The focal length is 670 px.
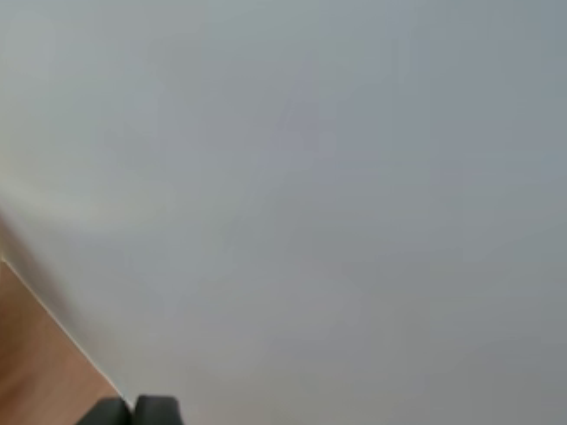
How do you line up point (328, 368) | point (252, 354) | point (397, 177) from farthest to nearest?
1. point (252, 354)
2. point (328, 368)
3. point (397, 177)

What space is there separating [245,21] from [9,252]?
323 mm

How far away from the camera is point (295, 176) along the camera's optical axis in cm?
16.1

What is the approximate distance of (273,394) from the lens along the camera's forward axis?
0.23 metres

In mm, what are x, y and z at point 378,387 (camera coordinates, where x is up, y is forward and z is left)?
(-47, 183, -25)

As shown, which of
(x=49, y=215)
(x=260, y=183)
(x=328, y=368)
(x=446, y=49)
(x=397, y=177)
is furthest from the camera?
(x=49, y=215)

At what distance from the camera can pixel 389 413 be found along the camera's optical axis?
7.32 inches

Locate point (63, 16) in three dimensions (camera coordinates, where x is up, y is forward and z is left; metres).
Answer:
(0.060, 0.203, 0.068)

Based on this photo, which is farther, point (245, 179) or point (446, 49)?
point (245, 179)

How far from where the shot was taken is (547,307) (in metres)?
0.13

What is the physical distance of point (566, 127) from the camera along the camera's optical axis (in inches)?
4.22

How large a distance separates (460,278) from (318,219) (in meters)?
0.04

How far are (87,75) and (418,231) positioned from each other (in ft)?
0.41

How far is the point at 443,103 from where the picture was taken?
0.12 m

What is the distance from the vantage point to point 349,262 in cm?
16.4

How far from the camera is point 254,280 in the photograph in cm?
20.2

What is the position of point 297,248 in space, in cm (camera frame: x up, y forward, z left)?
(-1.0, 17.6, -0.3)

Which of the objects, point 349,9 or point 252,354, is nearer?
point 349,9

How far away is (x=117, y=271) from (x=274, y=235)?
0.13 meters

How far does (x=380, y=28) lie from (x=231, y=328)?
13.6 cm

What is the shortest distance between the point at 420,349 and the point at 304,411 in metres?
0.07

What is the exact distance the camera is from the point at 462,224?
0.13m

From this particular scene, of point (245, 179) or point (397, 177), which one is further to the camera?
point (245, 179)
